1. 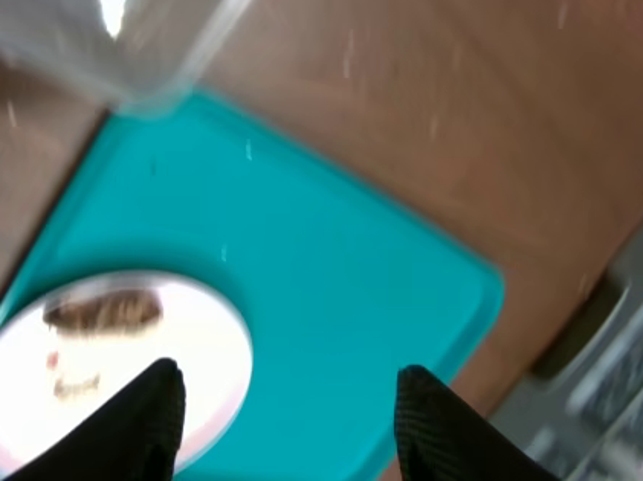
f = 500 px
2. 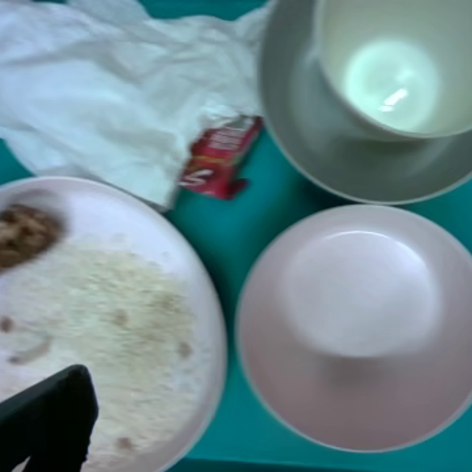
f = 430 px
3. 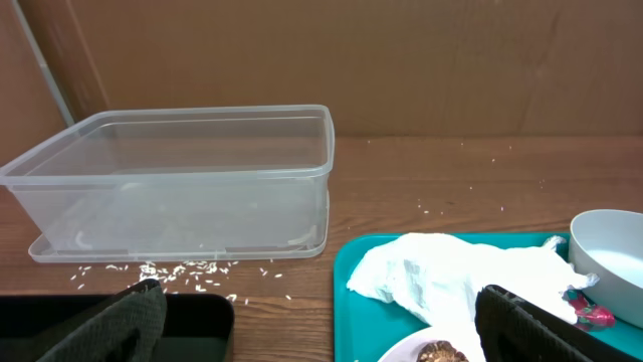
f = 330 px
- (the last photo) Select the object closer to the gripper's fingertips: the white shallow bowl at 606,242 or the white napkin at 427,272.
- The white napkin
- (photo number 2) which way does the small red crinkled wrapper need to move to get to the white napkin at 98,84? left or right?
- Left
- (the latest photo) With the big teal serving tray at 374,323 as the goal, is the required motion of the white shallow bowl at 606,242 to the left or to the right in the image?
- Left
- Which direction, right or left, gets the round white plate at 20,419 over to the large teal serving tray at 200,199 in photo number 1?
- Right
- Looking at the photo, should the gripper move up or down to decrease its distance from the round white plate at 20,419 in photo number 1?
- Down
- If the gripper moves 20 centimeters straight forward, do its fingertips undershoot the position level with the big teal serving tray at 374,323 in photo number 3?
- Nope
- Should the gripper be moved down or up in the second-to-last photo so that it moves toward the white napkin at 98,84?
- Up
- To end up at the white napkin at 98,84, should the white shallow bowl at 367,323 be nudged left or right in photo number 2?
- Left
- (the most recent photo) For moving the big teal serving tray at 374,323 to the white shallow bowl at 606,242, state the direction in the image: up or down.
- Up
